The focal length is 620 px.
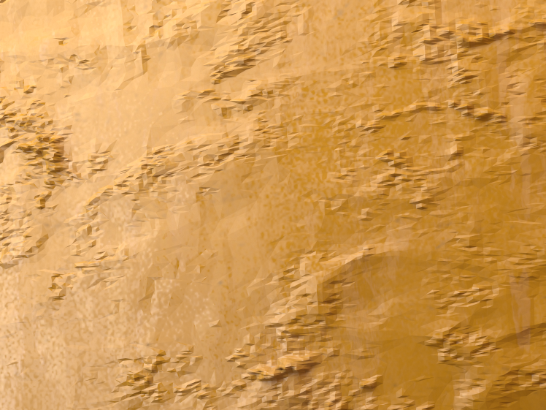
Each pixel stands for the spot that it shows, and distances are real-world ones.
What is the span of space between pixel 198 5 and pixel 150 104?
0.18 metres

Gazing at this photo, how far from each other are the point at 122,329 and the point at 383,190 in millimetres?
482

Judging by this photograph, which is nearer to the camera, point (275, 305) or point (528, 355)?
point (528, 355)

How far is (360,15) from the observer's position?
1.04 metres

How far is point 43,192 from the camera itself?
1.19 meters

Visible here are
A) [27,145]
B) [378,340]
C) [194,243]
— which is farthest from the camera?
[27,145]

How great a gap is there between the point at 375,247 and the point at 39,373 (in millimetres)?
597

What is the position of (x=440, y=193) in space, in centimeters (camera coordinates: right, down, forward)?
(25, -2, 95)

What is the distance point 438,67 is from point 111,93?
544 millimetres

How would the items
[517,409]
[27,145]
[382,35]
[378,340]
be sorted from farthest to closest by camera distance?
[27,145] → [382,35] → [378,340] → [517,409]

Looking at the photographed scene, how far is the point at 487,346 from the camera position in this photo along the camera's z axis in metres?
0.89

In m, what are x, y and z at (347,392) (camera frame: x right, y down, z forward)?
(0.11, 0.29, 0.96)

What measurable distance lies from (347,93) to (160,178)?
0.34 metres

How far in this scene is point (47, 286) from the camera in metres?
1.16

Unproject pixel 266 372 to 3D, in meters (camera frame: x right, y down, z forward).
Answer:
(-0.01, 0.26, 1.00)

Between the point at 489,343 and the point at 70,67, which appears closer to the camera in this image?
the point at 489,343

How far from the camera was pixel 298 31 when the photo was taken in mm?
1069

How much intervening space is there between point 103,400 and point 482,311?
63cm

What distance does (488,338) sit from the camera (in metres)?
0.89

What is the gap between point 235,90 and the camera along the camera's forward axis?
1.10 m

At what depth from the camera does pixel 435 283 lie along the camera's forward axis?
934 mm

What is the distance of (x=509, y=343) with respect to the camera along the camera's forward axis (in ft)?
2.88

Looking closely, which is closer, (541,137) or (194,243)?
(541,137)
